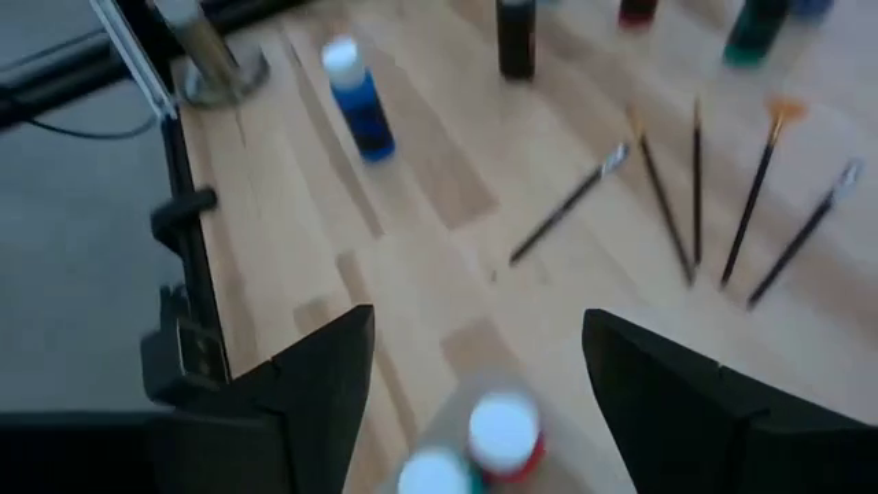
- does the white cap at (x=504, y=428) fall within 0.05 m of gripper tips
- nope
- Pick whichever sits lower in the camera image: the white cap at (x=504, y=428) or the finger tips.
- the white cap at (x=504, y=428)
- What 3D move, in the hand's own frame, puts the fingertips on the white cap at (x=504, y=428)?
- 0.014 m right, 0.071 m down, 0.043 m forward
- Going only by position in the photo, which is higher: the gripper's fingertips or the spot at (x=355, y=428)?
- the gripper's fingertips
